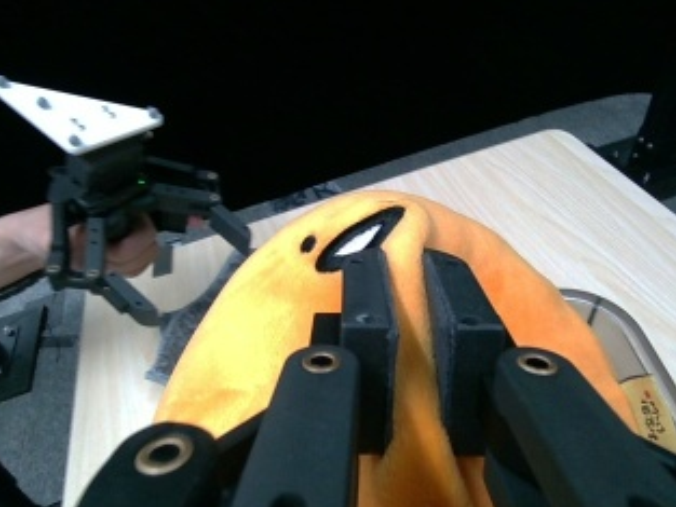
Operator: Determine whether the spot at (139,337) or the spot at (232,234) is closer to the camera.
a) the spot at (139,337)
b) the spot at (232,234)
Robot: b
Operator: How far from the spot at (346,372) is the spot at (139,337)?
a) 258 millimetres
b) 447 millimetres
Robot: b
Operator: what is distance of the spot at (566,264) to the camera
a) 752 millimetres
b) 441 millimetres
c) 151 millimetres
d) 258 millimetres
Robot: b
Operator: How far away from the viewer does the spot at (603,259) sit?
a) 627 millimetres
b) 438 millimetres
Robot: b
